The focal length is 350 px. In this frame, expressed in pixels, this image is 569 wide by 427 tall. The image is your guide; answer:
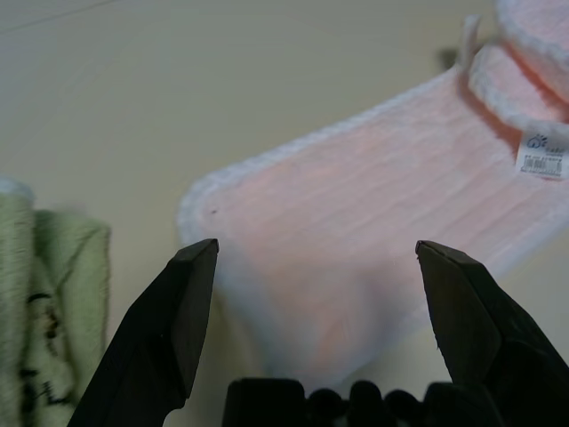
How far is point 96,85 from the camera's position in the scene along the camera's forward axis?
0.913 feet

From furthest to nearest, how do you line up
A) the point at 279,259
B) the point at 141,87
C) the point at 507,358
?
the point at 141,87, the point at 279,259, the point at 507,358

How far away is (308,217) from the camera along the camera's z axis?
8.23 inches

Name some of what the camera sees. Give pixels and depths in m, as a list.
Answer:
- white label (540, 159): 0.198 m

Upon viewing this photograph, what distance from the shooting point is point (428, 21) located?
30.6 centimetres

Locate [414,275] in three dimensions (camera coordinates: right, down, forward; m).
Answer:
(0.074, 0.033, 0.199)

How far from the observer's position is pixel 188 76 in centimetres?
28.1

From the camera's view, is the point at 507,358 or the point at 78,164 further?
the point at 78,164

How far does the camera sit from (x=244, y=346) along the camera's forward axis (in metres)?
0.183

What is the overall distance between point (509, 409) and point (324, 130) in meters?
0.188

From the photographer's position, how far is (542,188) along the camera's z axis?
0.210 meters

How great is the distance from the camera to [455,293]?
0.094 metres

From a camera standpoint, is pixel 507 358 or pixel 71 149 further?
pixel 71 149

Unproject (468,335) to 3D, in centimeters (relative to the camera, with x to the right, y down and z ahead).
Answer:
(4.5, 2.9, 8.5)

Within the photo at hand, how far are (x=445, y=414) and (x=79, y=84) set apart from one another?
12.79 inches

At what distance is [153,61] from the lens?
29.0cm

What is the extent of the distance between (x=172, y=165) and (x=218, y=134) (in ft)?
0.127

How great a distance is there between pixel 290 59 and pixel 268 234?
0.533 feet
